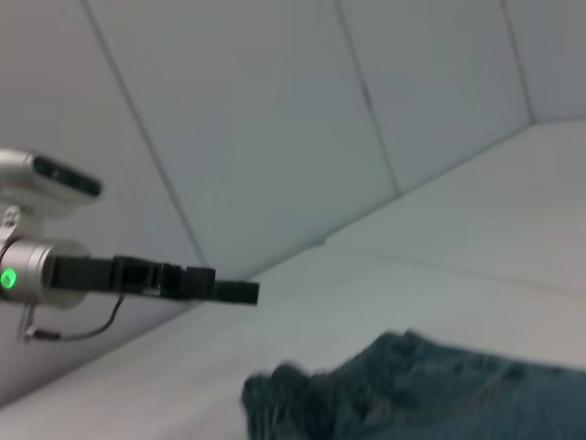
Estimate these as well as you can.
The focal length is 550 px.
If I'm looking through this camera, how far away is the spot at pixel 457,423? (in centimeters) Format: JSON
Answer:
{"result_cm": 42.0}
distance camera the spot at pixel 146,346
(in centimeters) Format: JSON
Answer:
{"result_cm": 78.8}
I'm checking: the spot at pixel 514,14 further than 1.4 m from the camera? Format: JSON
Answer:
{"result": false}
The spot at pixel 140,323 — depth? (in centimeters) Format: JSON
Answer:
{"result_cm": 85.1}
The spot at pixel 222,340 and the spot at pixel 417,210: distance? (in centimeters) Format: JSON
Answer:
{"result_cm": 41.0}
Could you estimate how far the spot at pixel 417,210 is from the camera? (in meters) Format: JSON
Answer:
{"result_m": 0.938}
